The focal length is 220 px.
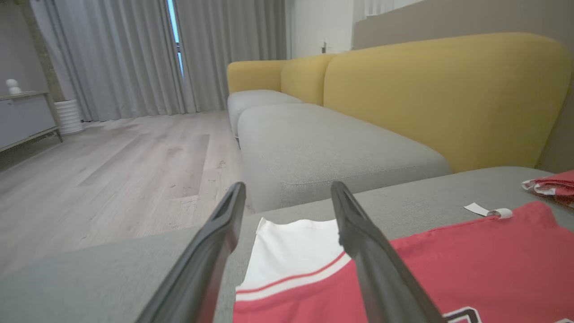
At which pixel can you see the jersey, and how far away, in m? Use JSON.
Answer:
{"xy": [449, 269], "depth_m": 0.223}

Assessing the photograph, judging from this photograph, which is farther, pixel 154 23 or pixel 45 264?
pixel 154 23

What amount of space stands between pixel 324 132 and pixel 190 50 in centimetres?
306.7

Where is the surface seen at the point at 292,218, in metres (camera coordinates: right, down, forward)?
(0.008, 0.072, 0.335)

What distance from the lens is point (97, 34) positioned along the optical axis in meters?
2.619

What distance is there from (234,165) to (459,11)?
4.540 feet

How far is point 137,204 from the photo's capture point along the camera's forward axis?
104.8 cm

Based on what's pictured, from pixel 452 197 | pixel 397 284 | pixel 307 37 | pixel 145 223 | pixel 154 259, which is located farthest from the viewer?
pixel 307 37

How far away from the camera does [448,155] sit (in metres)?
0.687

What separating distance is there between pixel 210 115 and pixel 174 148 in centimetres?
136.9

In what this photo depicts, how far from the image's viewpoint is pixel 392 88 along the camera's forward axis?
2.934 ft

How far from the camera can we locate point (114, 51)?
2736mm

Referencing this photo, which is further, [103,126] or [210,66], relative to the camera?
[210,66]

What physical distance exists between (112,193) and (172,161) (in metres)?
0.449

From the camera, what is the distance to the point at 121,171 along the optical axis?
1.413 meters

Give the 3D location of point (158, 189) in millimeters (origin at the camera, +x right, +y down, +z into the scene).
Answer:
(-701, 96, 1182)

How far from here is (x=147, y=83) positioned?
9.816ft

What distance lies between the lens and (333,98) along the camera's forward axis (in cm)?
141.3
